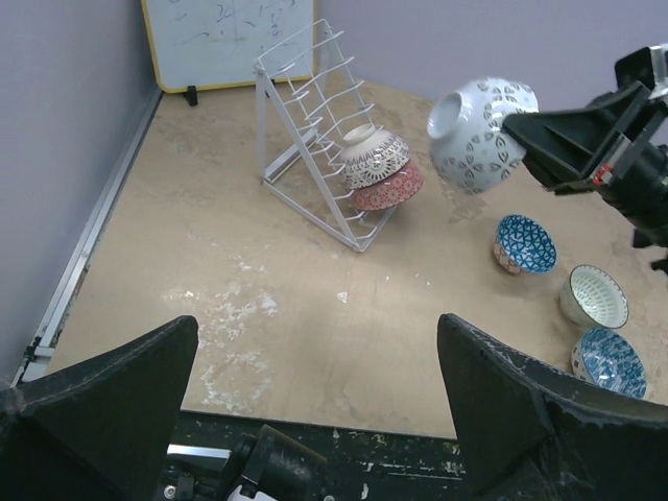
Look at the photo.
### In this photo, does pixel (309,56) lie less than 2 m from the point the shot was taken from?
yes

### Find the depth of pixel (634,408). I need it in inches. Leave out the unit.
2.5

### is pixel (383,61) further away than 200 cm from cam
no

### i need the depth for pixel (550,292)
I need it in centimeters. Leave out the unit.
73.2

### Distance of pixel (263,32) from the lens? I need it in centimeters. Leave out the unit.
70.5

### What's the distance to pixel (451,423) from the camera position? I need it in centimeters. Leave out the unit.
55.8

